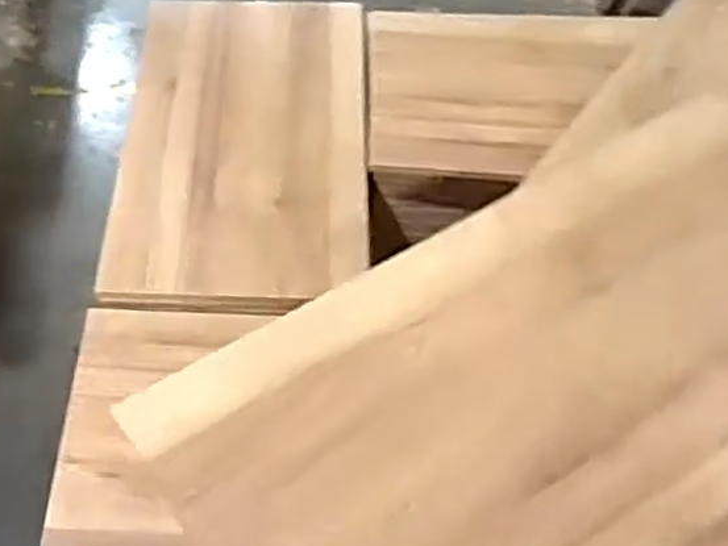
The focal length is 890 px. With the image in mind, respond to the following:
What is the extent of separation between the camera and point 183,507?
2.122 feet

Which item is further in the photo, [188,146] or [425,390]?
[188,146]

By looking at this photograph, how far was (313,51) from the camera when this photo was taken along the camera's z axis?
162.2cm

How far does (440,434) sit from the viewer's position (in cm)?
69.9

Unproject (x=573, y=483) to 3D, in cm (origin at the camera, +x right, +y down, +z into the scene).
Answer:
(15.3, 15.7, 68.6)

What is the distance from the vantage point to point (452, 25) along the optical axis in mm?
1679

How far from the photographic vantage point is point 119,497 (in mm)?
1062

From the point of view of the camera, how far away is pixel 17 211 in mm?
2096

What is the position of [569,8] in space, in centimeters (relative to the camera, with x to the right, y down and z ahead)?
(57.9, -76.0, 273.0)

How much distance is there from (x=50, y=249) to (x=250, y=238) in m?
0.90

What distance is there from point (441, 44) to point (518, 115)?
0.20m

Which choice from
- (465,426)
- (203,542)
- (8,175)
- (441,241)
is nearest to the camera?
(203,542)

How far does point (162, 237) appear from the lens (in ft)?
4.30

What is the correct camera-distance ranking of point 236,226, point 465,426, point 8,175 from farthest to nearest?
point 8,175, point 236,226, point 465,426

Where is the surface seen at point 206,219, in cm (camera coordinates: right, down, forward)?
(-24.0, -8.2, 133.8)

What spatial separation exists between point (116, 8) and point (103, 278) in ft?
5.07

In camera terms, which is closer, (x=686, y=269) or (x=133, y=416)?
(x=133, y=416)

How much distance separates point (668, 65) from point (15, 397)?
1.37 m

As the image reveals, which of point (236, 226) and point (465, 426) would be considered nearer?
point (465, 426)

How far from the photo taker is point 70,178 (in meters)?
2.16

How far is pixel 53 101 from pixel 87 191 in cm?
35.4

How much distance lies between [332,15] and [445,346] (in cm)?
109.1

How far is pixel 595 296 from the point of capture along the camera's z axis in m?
0.79
